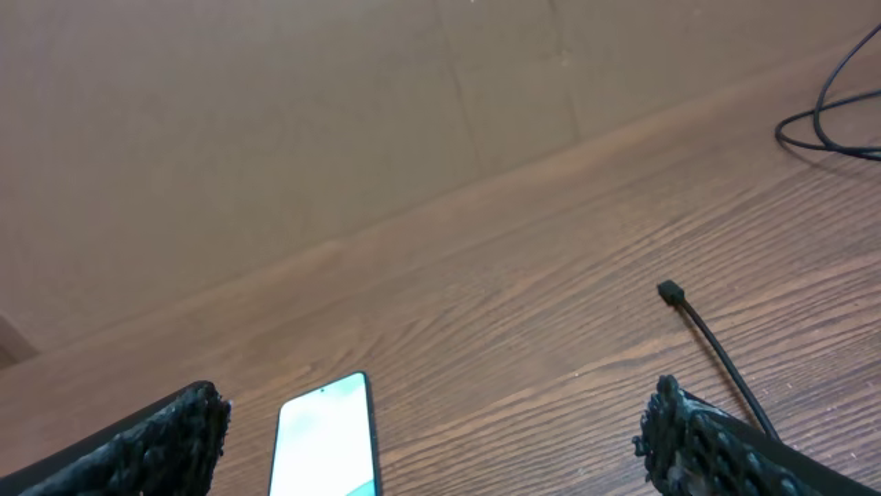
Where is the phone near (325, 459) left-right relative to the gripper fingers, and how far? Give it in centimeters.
left 7.7 cm
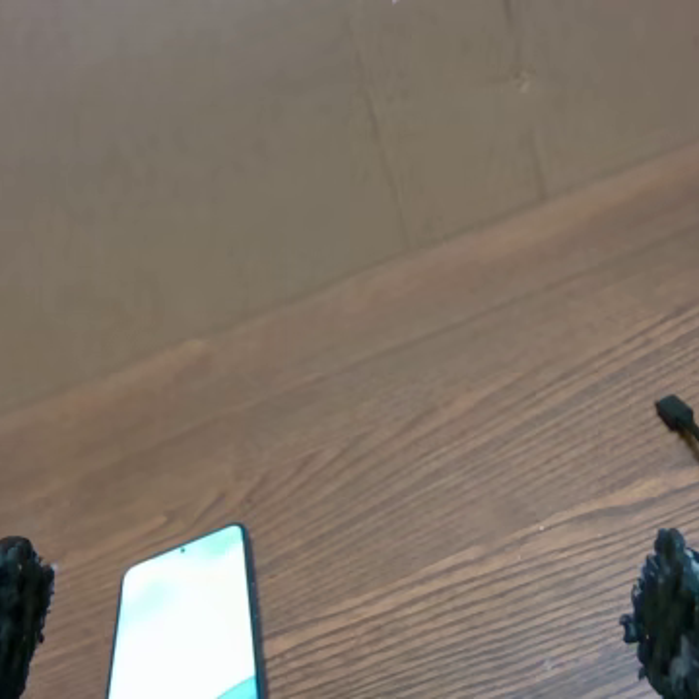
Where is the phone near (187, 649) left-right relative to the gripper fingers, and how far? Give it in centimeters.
left 7.7 cm
